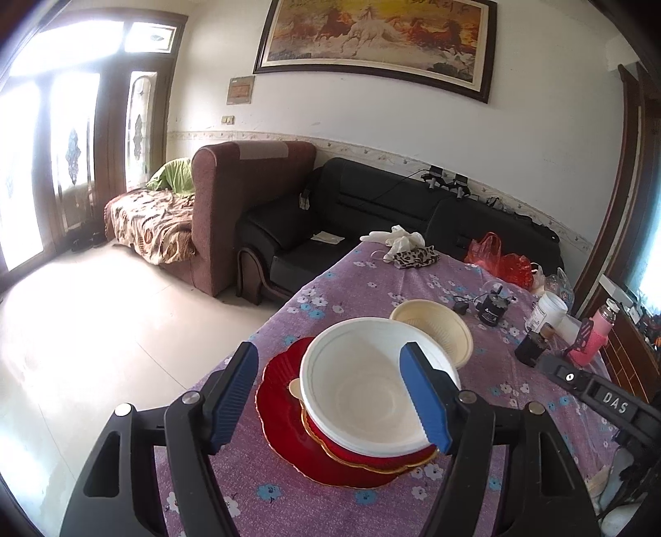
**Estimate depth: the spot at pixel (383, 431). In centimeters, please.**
approx. 20.6 centimeters

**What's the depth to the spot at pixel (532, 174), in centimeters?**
approx. 122.3 centimeters

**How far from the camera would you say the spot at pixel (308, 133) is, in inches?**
approx. 70.4 inches

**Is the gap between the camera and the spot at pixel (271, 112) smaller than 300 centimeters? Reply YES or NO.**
YES

